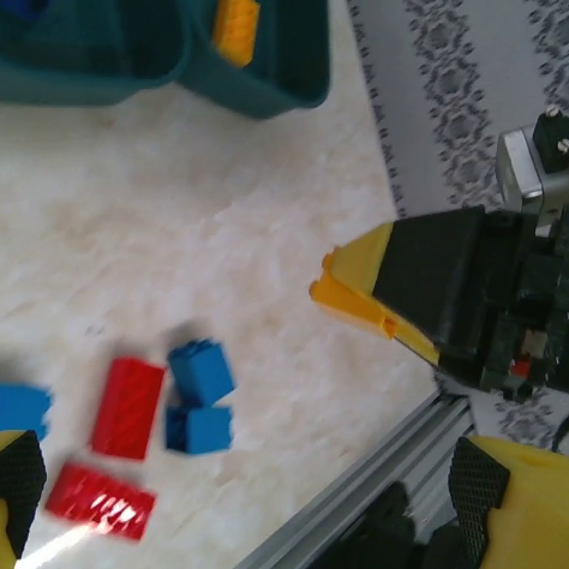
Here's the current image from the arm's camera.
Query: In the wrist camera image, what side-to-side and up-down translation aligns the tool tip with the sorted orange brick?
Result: Relative to where the gripper currently aims, the sorted orange brick lies 1.0 centimeters to the left and 9.9 centimeters up.
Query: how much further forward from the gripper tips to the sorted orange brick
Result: Moving straight along its axis, the tool tip reaches the level of the sorted orange brick after 40.5 centimeters.
